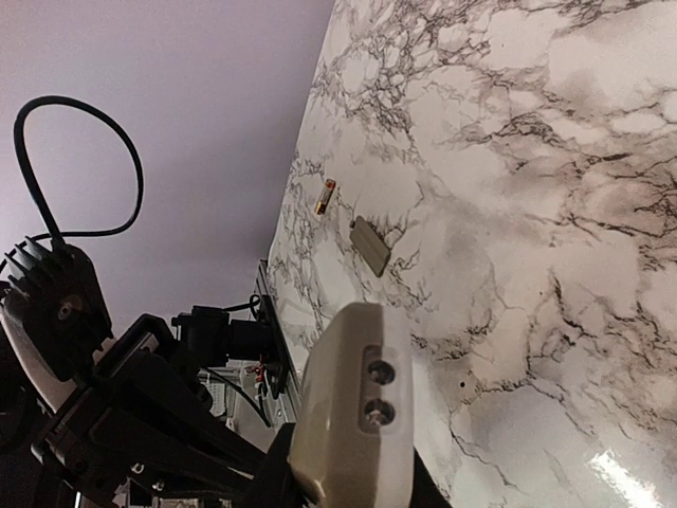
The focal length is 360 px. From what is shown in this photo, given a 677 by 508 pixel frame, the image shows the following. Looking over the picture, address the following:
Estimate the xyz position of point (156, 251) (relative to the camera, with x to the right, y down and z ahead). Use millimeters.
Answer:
(-336, 0, 649)

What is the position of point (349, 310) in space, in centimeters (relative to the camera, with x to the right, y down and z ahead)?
(0.4, 1.2, 7.3)

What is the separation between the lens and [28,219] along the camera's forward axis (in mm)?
532

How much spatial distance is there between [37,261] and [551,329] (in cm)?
19.3

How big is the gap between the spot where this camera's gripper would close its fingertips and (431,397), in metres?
0.12

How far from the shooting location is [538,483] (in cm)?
11.5

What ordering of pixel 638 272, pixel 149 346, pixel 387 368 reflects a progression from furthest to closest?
pixel 149 346, pixel 638 272, pixel 387 368

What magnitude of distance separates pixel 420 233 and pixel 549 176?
0.10m

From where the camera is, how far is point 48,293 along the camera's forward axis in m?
0.09

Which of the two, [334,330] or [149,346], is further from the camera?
[149,346]

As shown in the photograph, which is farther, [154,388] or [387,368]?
[154,388]

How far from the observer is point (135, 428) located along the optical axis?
125 millimetres

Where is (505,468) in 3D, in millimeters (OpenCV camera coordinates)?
(81, 100, 135)

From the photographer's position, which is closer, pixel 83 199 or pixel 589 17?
pixel 589 17

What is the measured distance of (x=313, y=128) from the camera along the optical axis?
1.669 ft

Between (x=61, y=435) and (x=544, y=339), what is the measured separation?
212 millimetres

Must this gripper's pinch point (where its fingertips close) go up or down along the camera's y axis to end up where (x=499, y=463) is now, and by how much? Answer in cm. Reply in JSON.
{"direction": "down", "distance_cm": 4.8}

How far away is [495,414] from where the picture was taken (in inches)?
5.86

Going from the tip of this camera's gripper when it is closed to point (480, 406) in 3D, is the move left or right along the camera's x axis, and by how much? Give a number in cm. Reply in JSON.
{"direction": "right", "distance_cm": 7.2}

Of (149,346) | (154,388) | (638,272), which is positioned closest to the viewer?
(638,272)

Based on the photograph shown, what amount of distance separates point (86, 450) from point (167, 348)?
74 mm

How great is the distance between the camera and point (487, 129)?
18.1cm

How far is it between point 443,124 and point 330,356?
199 mm

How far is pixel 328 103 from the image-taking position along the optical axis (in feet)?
1.50

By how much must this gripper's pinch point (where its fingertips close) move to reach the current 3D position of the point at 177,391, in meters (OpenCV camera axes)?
(-0.070, 0.010, 0.050)

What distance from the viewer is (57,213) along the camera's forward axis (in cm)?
55.5

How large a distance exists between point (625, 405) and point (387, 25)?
0.36 m
